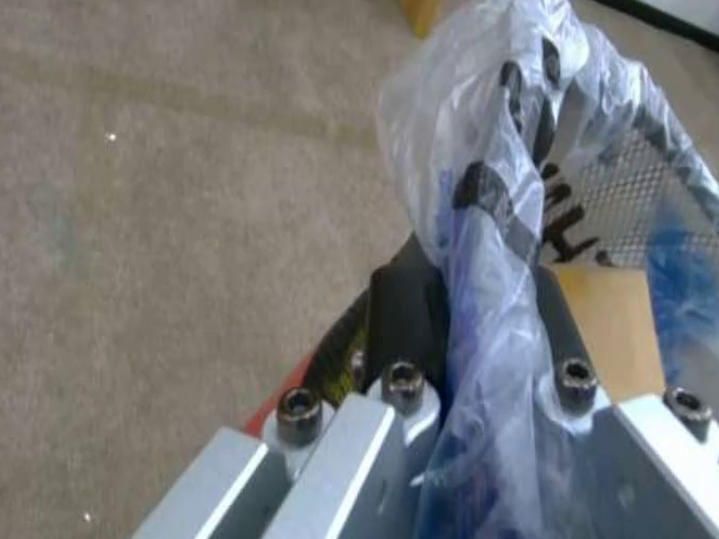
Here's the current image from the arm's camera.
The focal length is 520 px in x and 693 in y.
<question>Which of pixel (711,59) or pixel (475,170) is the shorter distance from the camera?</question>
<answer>pixel (475,170)</answer>
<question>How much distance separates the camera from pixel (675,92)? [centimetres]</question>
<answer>152.1</answer>
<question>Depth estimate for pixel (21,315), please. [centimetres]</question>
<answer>51.0</answer>
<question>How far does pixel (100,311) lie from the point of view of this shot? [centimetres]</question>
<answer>53.8</answer>
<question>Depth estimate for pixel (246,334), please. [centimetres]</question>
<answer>57.9</answer>
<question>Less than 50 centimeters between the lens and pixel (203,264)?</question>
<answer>no</answer>
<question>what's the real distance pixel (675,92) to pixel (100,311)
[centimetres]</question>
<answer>165.5</answer>
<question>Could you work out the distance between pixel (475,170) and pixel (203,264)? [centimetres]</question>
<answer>53.4</answer>
